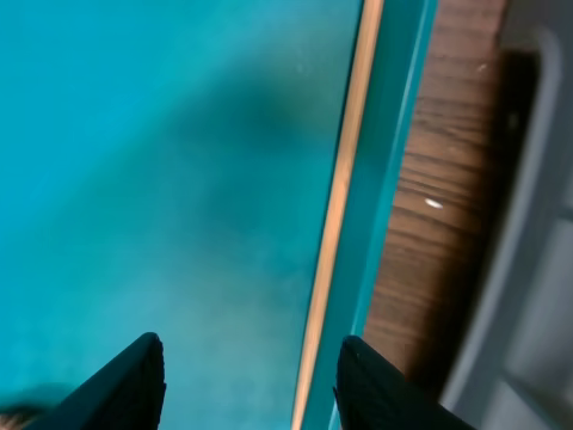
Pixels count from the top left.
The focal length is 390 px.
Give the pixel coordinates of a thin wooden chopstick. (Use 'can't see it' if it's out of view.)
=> [342, 203]
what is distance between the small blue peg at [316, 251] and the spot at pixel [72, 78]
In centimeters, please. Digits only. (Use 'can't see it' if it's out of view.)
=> can't see it
